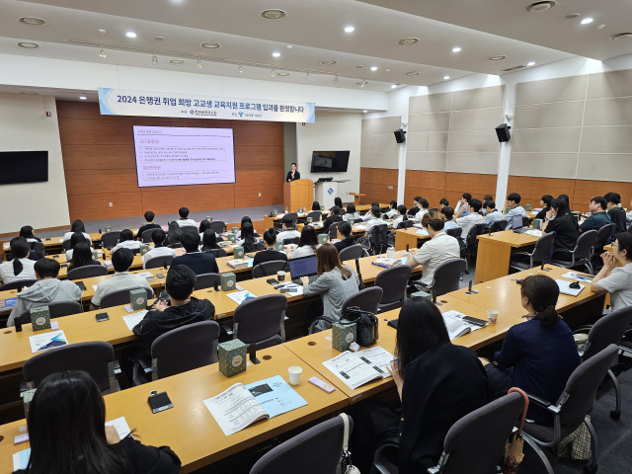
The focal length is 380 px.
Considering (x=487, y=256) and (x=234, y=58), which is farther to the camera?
(x=234, y=58)

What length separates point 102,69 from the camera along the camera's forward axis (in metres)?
8.70

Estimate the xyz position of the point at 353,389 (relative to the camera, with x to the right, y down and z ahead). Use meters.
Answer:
(0.21, 0.85, 2.14)

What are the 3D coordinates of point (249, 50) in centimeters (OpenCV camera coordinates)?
(-138, -385, 794)

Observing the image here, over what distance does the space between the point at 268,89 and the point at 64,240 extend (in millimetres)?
6740

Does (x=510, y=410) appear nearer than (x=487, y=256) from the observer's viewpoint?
Yes

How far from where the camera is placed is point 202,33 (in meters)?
6.81

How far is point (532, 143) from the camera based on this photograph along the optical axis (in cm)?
945

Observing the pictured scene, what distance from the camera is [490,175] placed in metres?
10.5

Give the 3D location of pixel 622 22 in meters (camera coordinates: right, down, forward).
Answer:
(4.52, -3.17, 5.66)

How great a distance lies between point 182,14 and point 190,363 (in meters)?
4.93

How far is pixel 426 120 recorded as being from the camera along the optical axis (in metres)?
12.1

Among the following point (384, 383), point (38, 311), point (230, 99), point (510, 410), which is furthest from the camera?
point (230, 99)

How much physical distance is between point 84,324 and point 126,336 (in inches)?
19.3

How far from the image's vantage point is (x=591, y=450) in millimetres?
2562

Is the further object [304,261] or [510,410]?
[304,261]

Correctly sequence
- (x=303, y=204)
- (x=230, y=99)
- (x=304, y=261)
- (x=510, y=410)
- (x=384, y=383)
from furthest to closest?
(x=303, y=204) > (x=230, y=99) > (x=304, y=261) > (x=384, y=383) > (x=510, y=410)

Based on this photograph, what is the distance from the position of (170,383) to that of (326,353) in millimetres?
971

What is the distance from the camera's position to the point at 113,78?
8883mm

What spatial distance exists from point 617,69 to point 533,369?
28.2 ft

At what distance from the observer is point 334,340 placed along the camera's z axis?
8.55ft

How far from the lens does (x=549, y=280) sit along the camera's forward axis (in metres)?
2.35

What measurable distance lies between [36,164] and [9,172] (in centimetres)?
58
